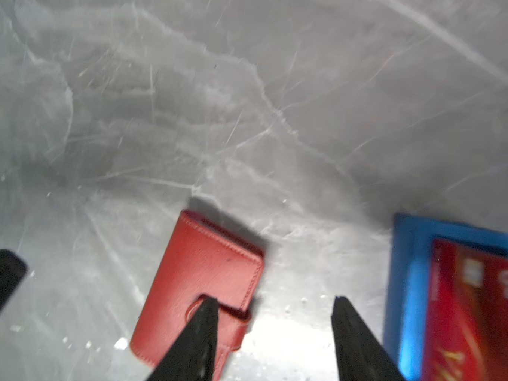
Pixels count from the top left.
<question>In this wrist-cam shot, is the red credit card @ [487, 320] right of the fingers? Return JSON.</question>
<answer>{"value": true}</answer>
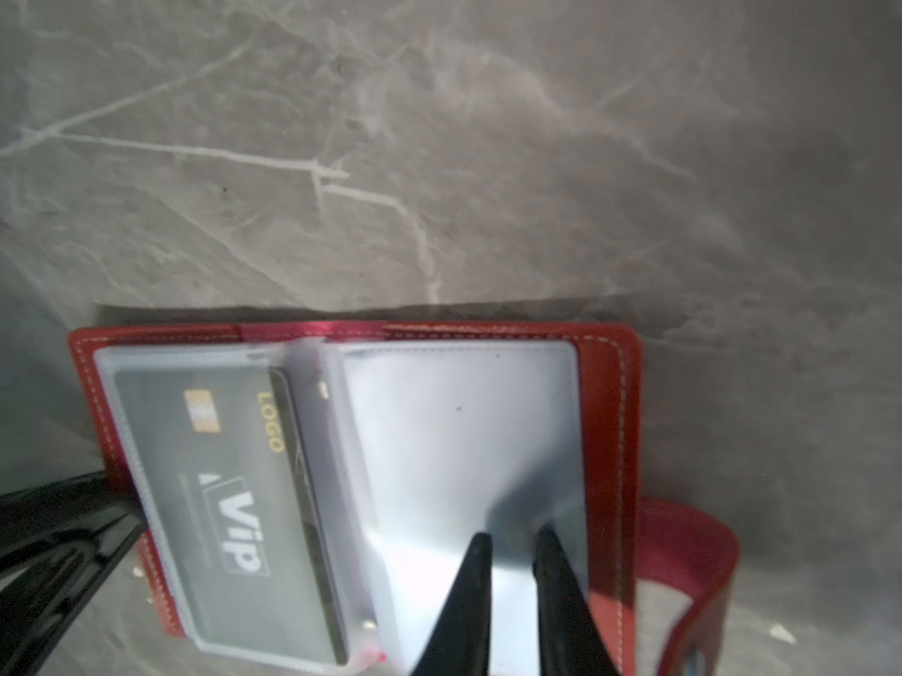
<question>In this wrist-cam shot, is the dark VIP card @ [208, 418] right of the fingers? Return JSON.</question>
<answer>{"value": false}</answer>
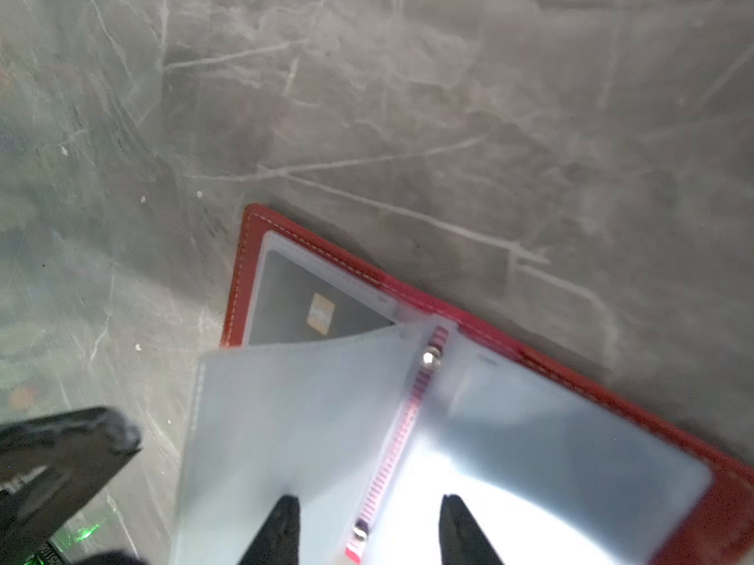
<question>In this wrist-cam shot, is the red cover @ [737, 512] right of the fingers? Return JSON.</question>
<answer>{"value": true}</answer>
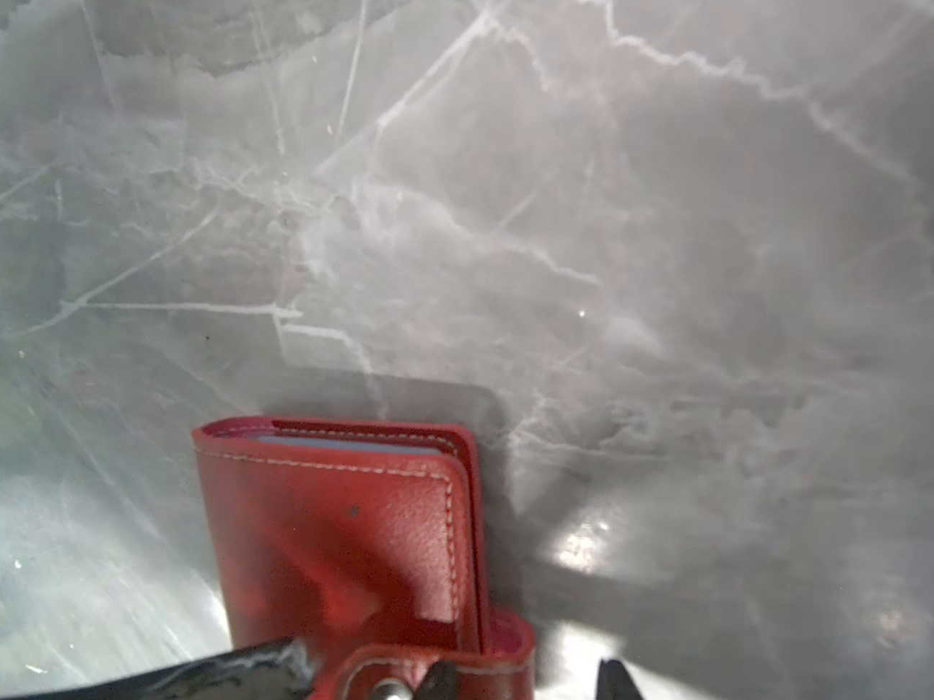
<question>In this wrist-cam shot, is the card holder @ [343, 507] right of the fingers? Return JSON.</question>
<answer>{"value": false}</answer>
